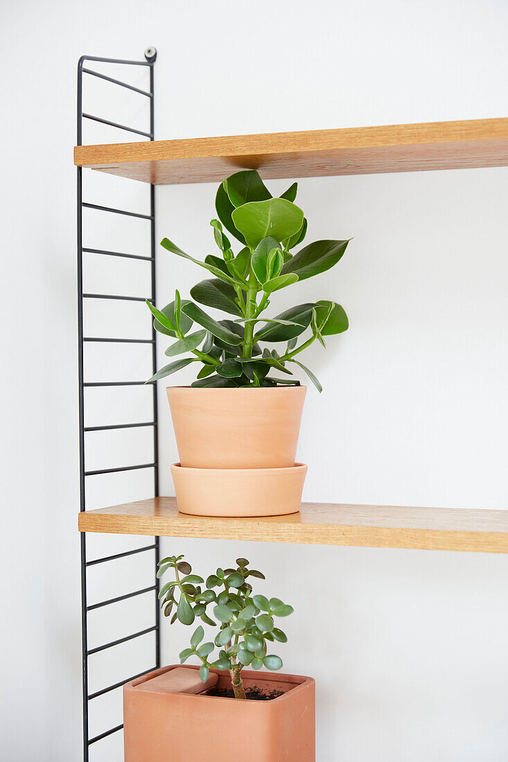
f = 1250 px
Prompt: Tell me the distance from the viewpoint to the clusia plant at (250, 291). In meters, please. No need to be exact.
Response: About 1.26 m.

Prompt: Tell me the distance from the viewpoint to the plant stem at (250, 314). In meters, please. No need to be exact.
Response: About 1.27 m.

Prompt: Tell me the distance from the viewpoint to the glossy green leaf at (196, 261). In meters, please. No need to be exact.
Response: About 1.22 m.

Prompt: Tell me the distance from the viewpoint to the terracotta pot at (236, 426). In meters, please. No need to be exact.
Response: About 1.24 m.

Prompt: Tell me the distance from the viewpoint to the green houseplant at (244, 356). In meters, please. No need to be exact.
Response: About 1.28 m.

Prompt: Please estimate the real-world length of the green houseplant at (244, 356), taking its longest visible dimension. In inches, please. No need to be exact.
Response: About 14 in.

